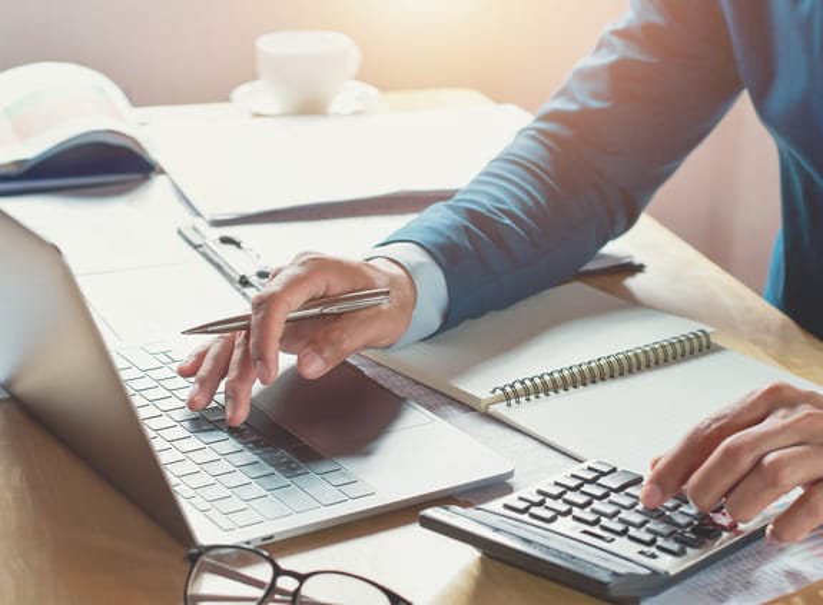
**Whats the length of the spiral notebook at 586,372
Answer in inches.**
I'd put the spiral notebook at 586,372 at 11.6 inches.

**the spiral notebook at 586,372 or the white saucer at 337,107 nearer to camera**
It looks like the spiral notebook is nearer.

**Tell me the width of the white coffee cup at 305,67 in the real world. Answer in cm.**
Best guess: 8.2 centimetres.

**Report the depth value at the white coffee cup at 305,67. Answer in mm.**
About 1899 millimetres from the camera.

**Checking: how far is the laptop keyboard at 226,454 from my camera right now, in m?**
The depth is 1.176 metres.

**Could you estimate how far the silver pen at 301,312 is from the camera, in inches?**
50.1 inches from the camera.

